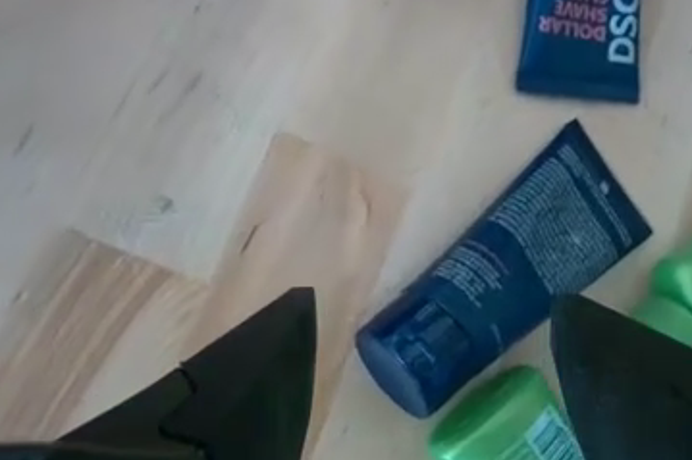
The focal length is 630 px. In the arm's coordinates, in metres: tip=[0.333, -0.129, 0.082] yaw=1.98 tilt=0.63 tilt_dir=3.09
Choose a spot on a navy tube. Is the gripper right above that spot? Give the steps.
Navy tube: at (507, 272)
Where the gripper would land: (354, 323)
Gap right in the image ≈ 0.039 m
Gap up in the image ≈ 0.014 m
Image right, in the arm's axes = (cos(yaw), sin(yaw)) = (cos(1.98), sin(1.98)) = (-0.398, 0.917)
Image up, in the arm's axes = (-sin(yaw), cos(yaw)) = (-0.917, -0.398)
Move = gap right × image right + gap up × image up = 0.039 × (-0.398, 0.917) + 0.014 × (-0.917, -0.398) = (-0.028, 0.030) m
Target = tip + move = (0.333, -0.129) + (-0.028, 0.030) = (0.305, -0.099) m
Length of the move = √((-0.028)² + 0.030²) = 0.041 m
Lined up (within 0.02 m)? 0.041 ≥ 0.02, so no
